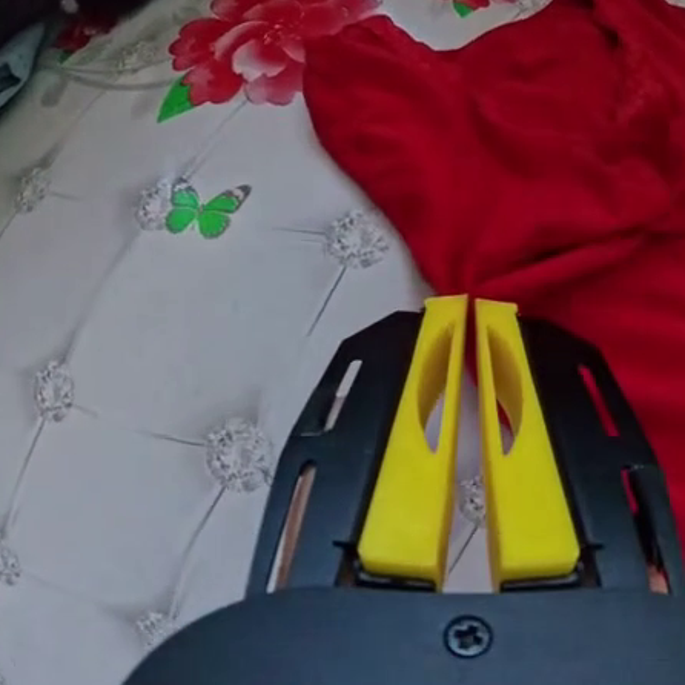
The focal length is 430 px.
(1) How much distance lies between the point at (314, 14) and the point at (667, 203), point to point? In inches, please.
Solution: ~11.6 inches
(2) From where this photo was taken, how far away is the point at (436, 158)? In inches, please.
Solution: ~8.9 inches
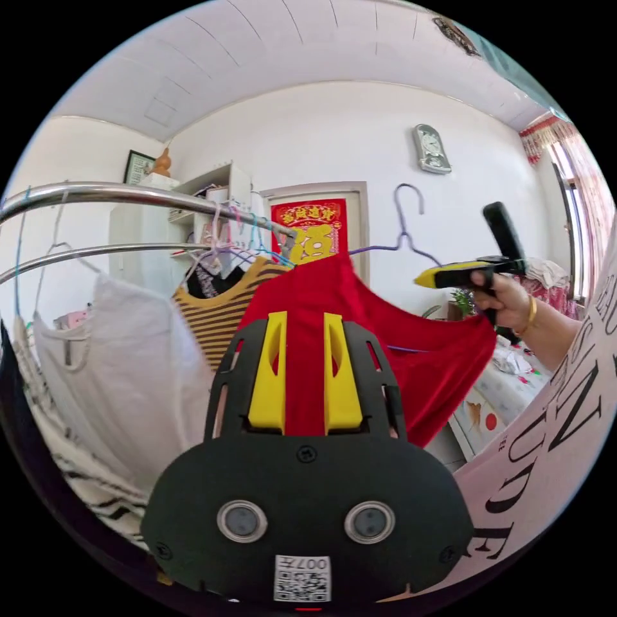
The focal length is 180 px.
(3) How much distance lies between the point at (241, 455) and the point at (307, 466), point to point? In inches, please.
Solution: ~0.8 inches
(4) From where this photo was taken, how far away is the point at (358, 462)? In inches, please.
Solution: ~1.7 inches
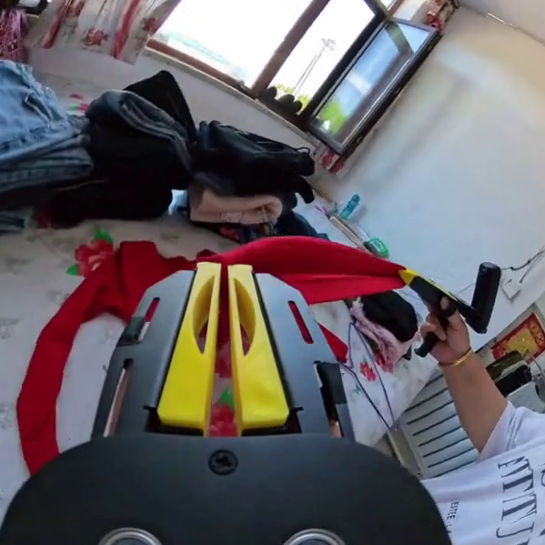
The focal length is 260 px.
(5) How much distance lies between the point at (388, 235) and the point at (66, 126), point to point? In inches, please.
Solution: ~93.0 inches
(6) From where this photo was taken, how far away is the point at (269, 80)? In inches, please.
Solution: ~75.4 inches
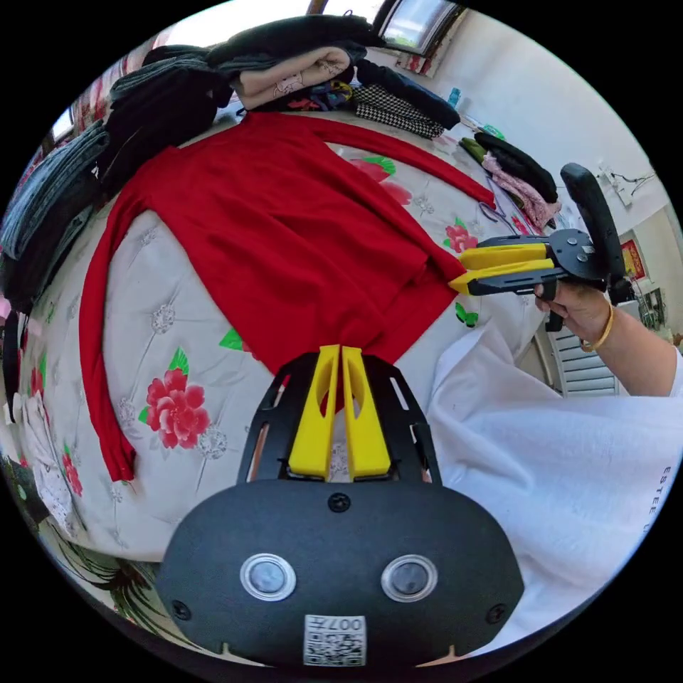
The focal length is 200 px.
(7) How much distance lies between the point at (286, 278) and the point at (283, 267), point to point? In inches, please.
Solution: ~0.6 inches
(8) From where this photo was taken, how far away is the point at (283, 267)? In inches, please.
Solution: ~8.0 inches
